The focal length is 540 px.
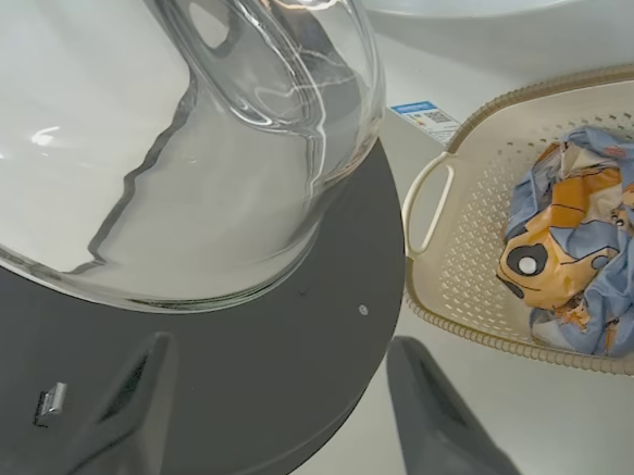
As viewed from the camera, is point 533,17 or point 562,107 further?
point 562,107

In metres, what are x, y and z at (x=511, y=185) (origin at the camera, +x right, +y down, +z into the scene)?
(0.197, -0.053, 0.569)

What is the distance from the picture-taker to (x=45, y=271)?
19.7cm

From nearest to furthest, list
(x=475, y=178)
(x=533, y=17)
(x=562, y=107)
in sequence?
(x=533, y=17), (x=562, y=107), (x=475, y=178)

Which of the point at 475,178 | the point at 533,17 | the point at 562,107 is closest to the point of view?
the point at 533,17

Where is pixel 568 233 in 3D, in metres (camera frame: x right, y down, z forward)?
(0.211, -0.003, 0.471)

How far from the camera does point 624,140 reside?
493 mm

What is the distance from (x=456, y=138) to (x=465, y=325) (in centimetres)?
19.1

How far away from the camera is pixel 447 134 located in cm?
68.4

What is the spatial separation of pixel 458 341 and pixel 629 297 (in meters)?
0.215

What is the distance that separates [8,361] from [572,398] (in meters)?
0.480

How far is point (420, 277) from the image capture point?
1.738 feet

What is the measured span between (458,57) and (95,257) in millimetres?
406

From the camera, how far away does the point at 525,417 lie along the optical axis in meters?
0.525

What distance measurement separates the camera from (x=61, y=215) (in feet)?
0.654

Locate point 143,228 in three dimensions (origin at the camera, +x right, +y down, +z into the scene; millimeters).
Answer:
(-72, -4, 217)

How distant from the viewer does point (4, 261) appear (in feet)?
0.624

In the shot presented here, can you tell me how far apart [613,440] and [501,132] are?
29.3 cm

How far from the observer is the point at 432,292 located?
526 mm

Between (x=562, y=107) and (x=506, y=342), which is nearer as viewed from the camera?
(x=506, y=342)

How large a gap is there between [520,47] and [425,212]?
169mm

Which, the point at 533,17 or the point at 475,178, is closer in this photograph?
the point at 533,17

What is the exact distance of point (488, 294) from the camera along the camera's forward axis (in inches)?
21.97
